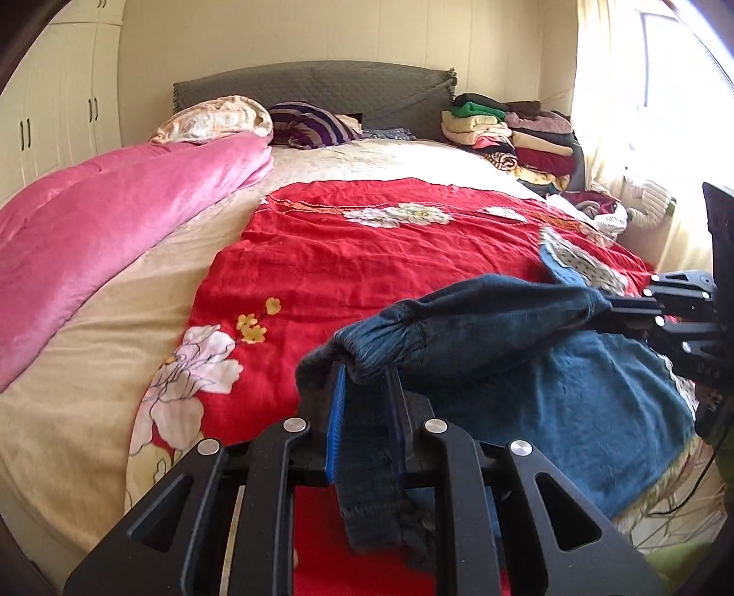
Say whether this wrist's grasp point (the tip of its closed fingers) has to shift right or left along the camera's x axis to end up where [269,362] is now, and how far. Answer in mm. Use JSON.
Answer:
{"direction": "left", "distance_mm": 81}

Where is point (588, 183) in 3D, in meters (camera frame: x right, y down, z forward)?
(1.509, -0.799, 1.324)

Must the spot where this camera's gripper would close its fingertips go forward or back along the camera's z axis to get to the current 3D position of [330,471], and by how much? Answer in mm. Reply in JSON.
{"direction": "back", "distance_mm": 69}

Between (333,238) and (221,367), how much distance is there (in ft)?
0.804

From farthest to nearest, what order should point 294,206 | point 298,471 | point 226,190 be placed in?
point 226,190 > point 294,206 > point 298,471

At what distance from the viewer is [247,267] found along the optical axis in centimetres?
30.5

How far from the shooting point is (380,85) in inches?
61.47

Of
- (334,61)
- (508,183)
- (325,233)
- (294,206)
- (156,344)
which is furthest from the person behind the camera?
(334,61)

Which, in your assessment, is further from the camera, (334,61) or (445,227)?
(334,61)

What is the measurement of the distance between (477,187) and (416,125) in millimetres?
1344

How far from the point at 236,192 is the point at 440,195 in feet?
1.743

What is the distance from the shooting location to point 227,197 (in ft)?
2.099

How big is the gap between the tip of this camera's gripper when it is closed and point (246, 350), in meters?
0.155

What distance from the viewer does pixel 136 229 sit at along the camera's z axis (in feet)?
1.233

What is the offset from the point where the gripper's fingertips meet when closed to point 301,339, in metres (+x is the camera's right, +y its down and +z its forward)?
(-0.058, 0.000, 0.126)

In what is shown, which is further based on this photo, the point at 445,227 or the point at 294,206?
the point at 294,206

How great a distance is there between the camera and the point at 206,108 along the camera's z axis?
787mm

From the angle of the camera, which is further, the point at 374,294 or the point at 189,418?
the point at 374,294

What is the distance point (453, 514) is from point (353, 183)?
2.295 feet

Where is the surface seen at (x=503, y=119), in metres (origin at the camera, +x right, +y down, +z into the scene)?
(0.914, -1.200, 1.403)

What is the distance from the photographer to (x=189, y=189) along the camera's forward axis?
19.26 inches

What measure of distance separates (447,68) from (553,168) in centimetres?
116.0

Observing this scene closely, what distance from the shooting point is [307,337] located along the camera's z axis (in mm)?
258

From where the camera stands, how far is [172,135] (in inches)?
28.23

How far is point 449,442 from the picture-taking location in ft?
0.218

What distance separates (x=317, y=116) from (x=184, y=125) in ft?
2.504

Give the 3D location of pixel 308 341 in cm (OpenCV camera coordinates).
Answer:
(-5.1, 3.6, 25.4)
